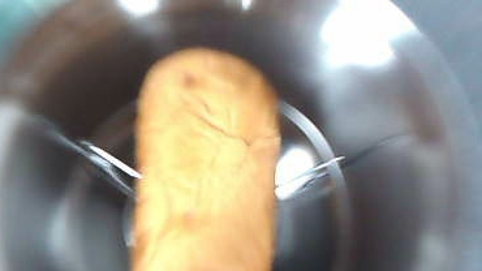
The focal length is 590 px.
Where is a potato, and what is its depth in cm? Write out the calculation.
Location: (202, 183)
Edge pixels: (137, 184), (274, 189)
Apparent size = √((274 − 137)² + (189 − 184)²) = 137 px
True size ≈ 4.1 cm
Depth = focal length × true size ÷ apparent size = 590 × 4.1 ÷ 137 = 17.7 cm
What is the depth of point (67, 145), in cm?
20.6
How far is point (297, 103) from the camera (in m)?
0.22
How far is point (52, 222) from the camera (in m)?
0.21
